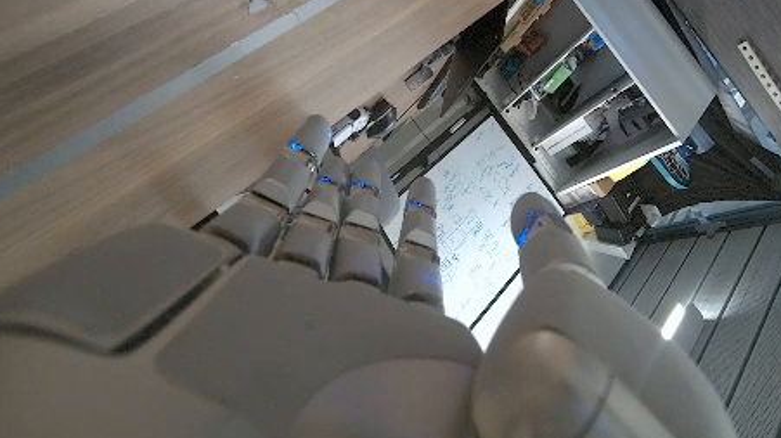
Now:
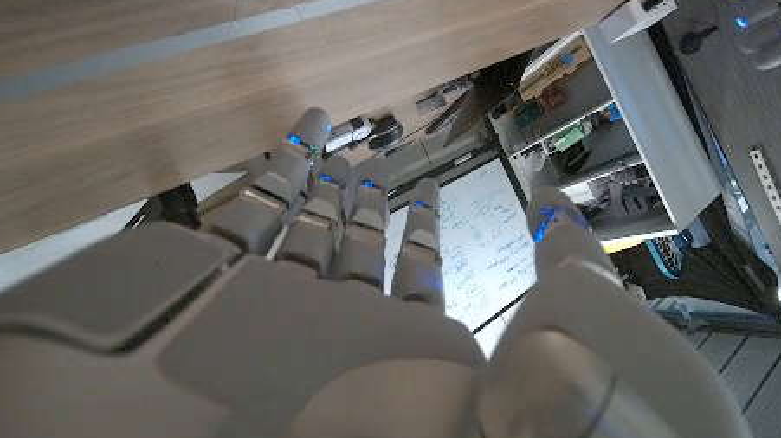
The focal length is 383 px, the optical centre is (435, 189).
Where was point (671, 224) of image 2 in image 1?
[672, 136]
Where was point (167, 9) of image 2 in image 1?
[184, 43]
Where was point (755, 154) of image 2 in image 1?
[744, 47]
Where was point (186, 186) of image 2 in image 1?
[212, 213]
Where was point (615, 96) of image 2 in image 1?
[595, 24]
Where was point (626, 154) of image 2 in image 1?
[616, 80]
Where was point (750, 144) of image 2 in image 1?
[737, 38]
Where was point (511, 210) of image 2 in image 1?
[514, 163]
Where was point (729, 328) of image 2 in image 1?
[747, 222]
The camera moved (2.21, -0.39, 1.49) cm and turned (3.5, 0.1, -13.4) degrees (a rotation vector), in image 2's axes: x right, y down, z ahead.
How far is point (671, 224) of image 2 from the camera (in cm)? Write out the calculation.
Same point in image 1: (672, 136)
Lens distortion: small
With the camera's turn undone = (672, 136) rotated by (-3.5, -0.1, 13.4) degrees = (674, 215)
Disparity in y = 215 - 224 = -9 px, too small to triangulate
Depth by eye ≈ 165.5 cm
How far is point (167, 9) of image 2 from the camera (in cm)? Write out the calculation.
Same point in image 1: (184, 43)
Lens distortion: small, but non-square pixels can throw off triangulation
Depth by eye ≈ 20.3 cm
